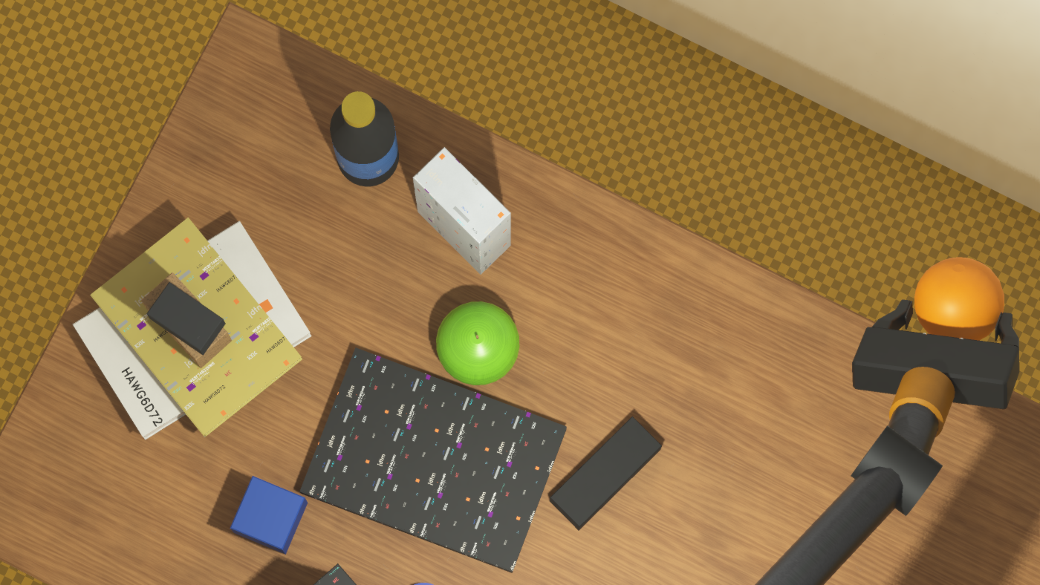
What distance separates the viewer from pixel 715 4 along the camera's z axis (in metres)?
4.141

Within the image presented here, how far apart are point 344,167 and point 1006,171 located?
984 millimetres

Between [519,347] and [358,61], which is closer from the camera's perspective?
[519,347]

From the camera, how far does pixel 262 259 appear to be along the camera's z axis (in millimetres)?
3562

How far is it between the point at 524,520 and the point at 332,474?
0.187 metres

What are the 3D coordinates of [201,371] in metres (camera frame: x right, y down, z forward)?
(-0.301, 0.075, 3.529)

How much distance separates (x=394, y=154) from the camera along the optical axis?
353.9 cm

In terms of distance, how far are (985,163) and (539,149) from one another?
51.6cm

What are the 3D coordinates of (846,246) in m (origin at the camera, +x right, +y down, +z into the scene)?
(0.378, -0.054, 4.321)

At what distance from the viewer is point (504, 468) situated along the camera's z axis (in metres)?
3.537

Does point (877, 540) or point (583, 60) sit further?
point (583, 60)

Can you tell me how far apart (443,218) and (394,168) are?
13.8 centimetres

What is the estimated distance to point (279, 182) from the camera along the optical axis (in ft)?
11.806

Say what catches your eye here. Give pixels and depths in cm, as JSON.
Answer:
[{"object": "block", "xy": [605, 473], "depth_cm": 351.8}]

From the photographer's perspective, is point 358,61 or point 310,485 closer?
point 310,485

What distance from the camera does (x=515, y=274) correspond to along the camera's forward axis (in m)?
3.585

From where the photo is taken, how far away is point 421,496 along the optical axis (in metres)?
3.533

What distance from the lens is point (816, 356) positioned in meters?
3.573
